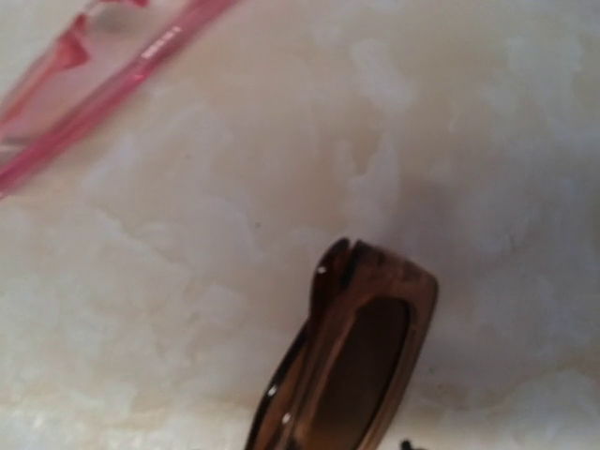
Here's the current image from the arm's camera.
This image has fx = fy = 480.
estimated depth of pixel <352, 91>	142 millimetres
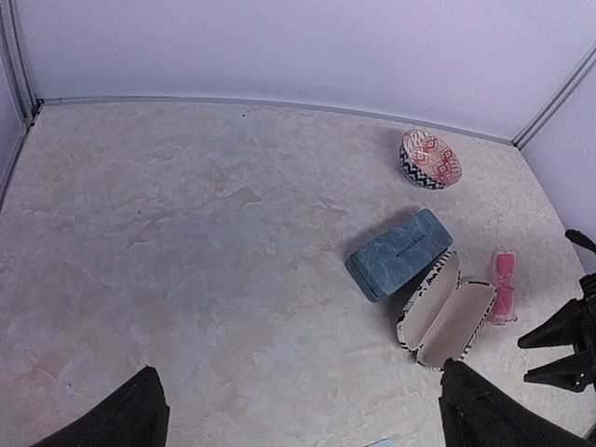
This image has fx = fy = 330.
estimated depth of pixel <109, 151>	393 millimetres
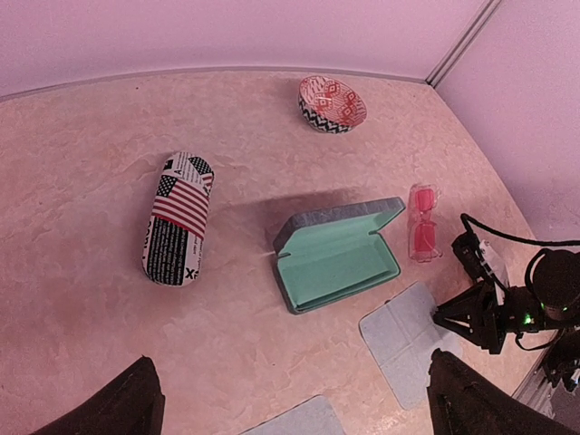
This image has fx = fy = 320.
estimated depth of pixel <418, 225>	465 millimetres
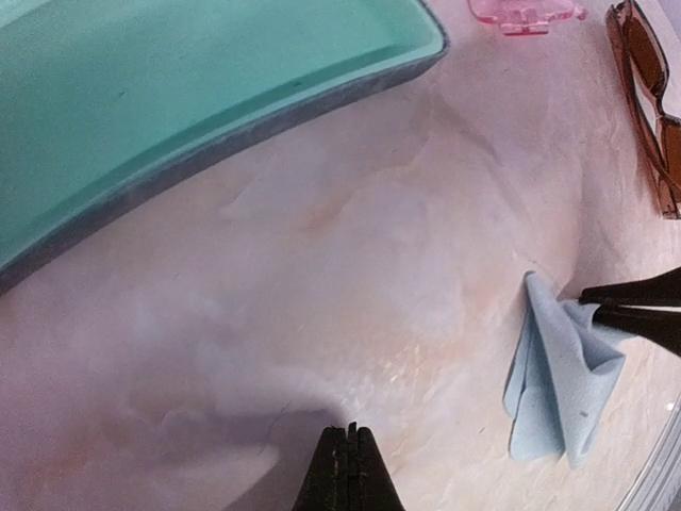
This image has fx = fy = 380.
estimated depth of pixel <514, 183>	127 millimetres
